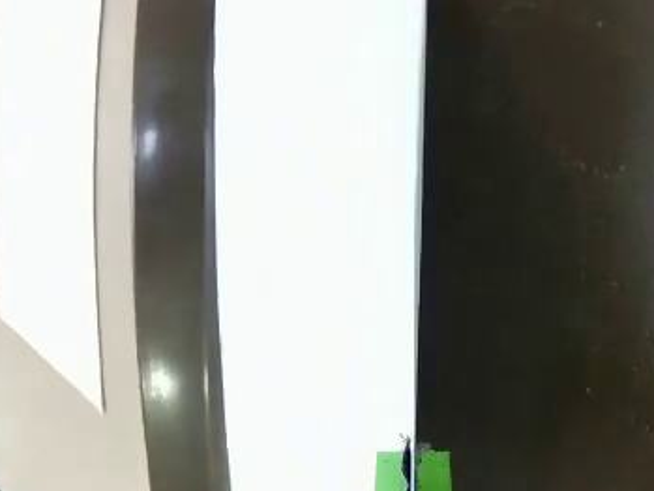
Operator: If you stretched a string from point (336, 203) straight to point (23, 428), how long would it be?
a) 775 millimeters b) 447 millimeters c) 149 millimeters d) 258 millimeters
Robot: b
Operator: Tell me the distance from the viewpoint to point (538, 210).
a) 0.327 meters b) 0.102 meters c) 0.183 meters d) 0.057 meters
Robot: c
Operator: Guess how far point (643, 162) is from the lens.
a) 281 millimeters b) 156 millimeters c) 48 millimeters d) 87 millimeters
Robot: b
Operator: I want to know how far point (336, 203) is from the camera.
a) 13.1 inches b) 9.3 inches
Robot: b
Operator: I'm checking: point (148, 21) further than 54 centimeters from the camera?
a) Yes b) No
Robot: b
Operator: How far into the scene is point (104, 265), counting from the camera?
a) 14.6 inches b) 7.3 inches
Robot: a
